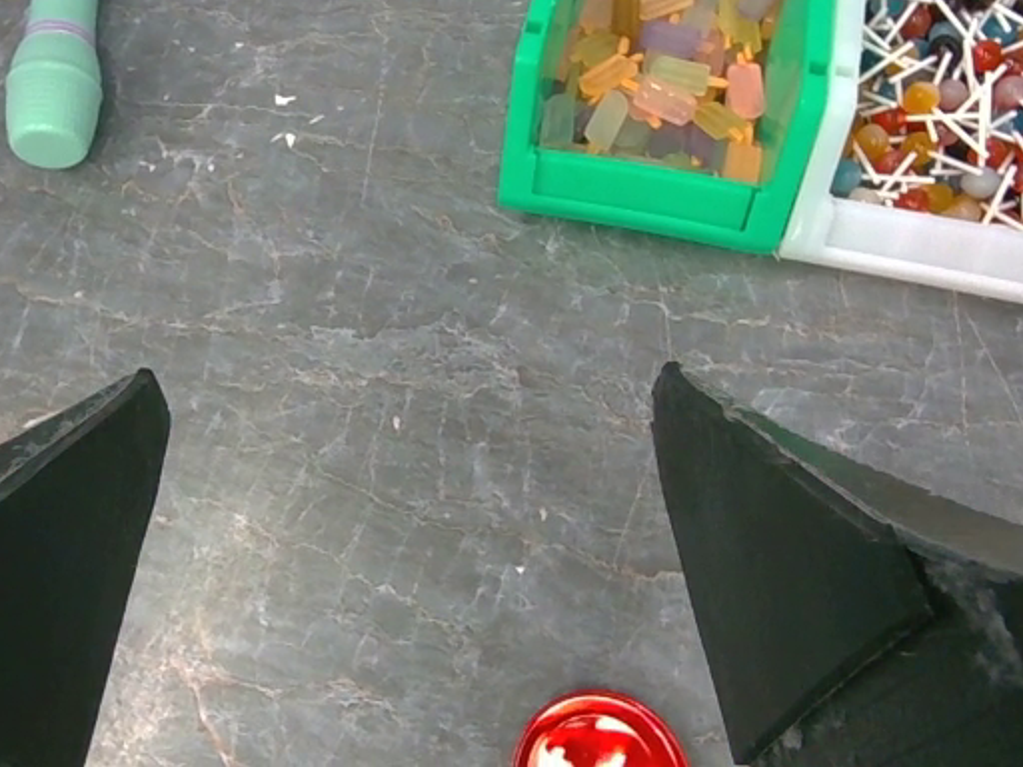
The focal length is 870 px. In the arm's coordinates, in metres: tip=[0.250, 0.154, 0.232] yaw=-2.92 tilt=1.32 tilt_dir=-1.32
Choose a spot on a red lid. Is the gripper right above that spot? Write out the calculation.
Red lid: pixel (598, 730)
Going straight down, the gripper lands at: (464, 561)
Offset right in the image ≈ 0.049 m
Offset up in the image ≈ -0.062 m
Image right, in the arm's axes = (cos(yaw), sin(yaw)) = (cos(-2.92), sin(-2.92)) = (-0.976, -0.220)
Image up, in the arm's axes = (-sin(yaw), cos(yaw)) = (0.220, -0.976)
Move = offset right · image right + offset up · image up = 0.049 · (-0.976, -0.220) + (-0.062) · (0.220, -0.976) = (-0.061, 0.050) m
Goal = tip + move = (0.250, 0.154) + (-0.061, 0.050) = (0.189, 0.204) m
Distance to move = √((-0.061)² + 0.050²) = 0.079 m
Lined up (within 0.02 m)? 0.079 ≥ 0.02, so no
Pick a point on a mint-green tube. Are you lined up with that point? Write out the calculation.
Mint-green tube: pixel (50, 74)
Going straight down, the gripper lands at: (464, 561)
Offset right in the image ≈ -0.193 m
Offset up in the image ≈ 0.222 m
Image right, in the arm's axes = (cos(yaw), sin(yaw)) = (cos(-2.92), sin(-2.92)) = (-0.976, -0.220)
Image up, in the arm's axes = (-sin(yaw), cos(yaw)) = (0.220, -0.976)
Move = offset right · image right + offset up · image up = -0.193 · (-0.976, -0.220) + 0.222 · (0.220, -0.976) = (0.237, -0.174) m
Goal = tip + move = (0.250, 0.154) + (0.237, -0.174) = (0.487, -0.020) m
Distance to move = √(0.237² + (-0.174)²) = 0.294 m
Lined up (within 0.02 m)? 0.294 ≥ 0.02, so no
